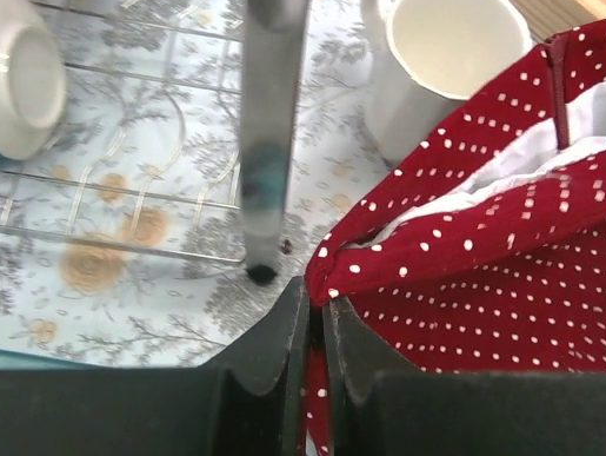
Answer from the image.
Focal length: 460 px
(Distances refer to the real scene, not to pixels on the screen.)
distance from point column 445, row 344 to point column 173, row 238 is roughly 7.6 inches
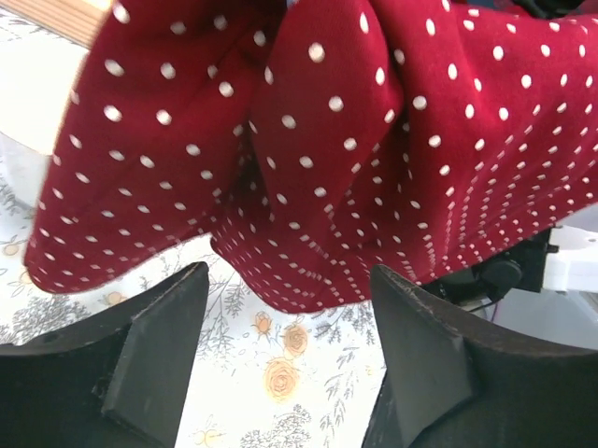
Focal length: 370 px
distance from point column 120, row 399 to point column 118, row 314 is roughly 0.9 inches
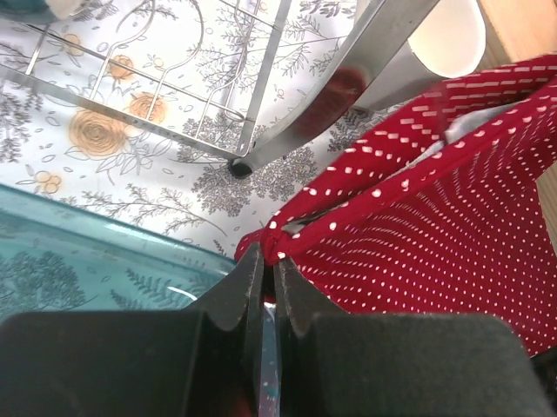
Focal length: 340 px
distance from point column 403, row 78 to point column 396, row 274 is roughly 5.9 inches
